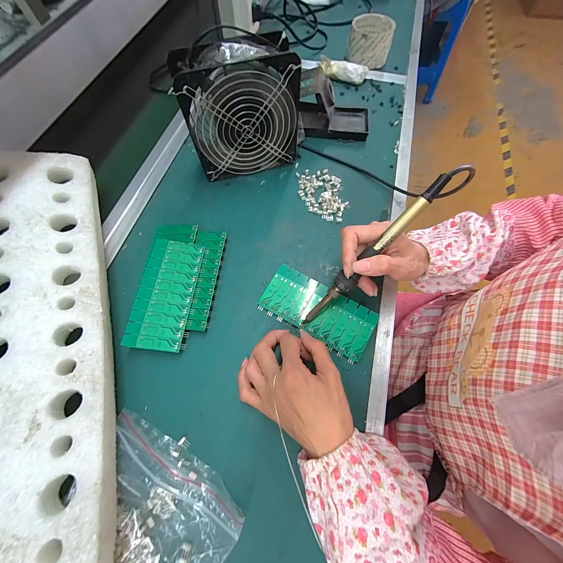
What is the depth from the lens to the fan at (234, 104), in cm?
33.5
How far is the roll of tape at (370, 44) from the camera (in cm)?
49.2
